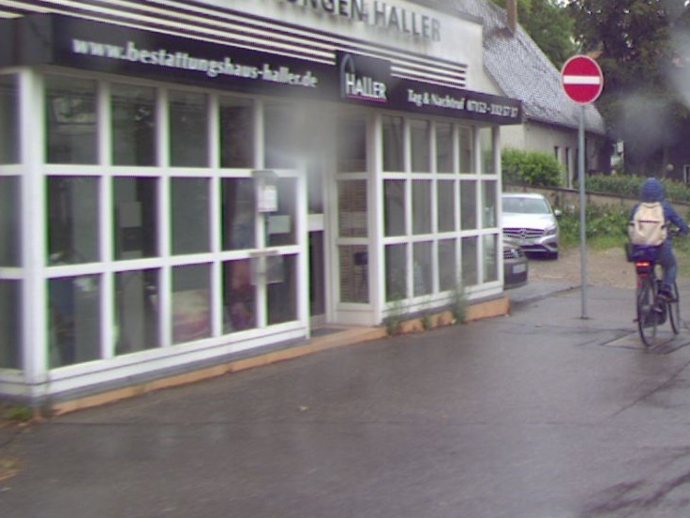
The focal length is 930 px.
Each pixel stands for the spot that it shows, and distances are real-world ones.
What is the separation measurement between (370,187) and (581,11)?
29113mm

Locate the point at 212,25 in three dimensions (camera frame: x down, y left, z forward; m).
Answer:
(-2.07, 1.19, 8.90)

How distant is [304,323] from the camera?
9.94m

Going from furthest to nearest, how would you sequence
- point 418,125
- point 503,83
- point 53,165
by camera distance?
1. point 503,83
2. point 418,125
3. point 53,165

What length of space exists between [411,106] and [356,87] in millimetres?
1004

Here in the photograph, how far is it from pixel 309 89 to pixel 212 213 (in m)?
1.43

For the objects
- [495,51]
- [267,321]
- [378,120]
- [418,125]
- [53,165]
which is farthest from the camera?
[495,51]

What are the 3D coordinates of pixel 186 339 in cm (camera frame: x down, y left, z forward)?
(63, 128, 835)

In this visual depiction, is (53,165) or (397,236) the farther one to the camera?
(397,236)

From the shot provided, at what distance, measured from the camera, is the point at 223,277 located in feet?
26.4

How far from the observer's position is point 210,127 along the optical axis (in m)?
9.00

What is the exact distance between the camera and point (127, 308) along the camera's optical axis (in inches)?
323

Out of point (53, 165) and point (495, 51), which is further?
point (495, 51)

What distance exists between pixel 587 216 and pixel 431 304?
16.3 m

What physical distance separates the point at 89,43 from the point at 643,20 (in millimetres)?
32049

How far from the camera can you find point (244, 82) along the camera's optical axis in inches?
312

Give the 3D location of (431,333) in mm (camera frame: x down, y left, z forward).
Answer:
(751, -917, 9834)

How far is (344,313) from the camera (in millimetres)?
10155

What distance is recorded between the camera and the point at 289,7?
9.29 m

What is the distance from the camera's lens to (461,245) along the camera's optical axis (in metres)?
11.1

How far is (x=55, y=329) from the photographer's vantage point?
739 centimetres

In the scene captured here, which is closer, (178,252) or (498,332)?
(178,252)

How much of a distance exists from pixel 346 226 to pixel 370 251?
37.8 inches
